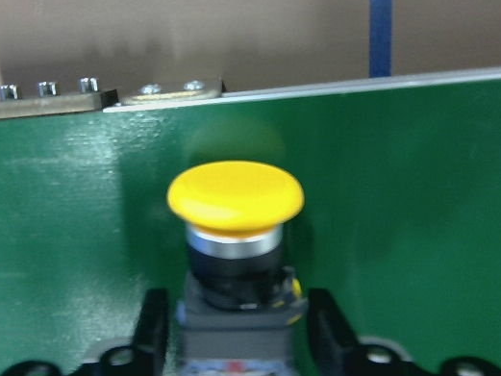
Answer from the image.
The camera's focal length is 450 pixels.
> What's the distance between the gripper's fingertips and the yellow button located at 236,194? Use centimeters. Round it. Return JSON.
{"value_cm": 6}
